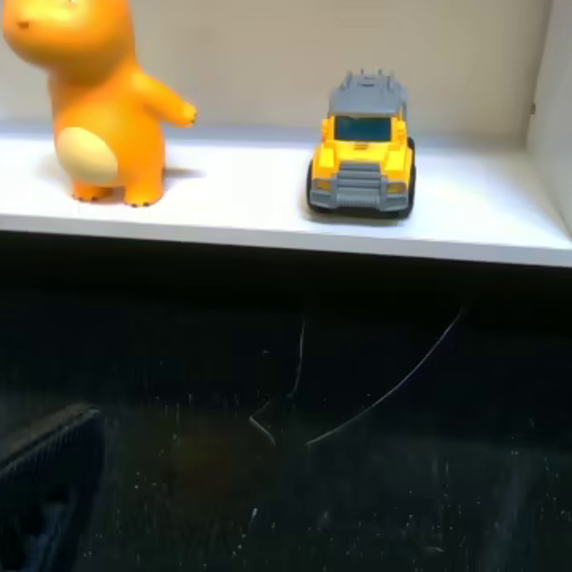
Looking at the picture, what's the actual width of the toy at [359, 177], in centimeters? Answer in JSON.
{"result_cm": 5.4}
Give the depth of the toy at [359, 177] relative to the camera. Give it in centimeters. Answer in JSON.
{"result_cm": 28.6}
